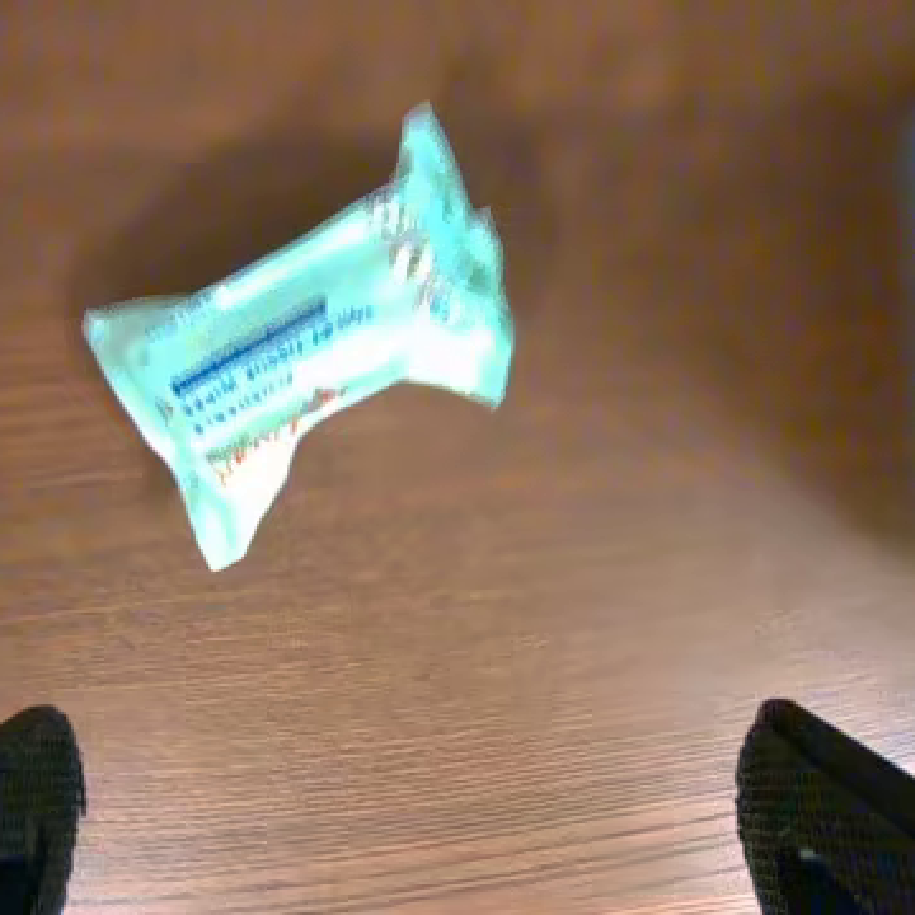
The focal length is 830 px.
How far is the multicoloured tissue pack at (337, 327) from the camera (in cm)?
25.2
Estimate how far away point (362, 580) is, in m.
0.278
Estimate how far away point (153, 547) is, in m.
0.274
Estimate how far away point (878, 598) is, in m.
0.288
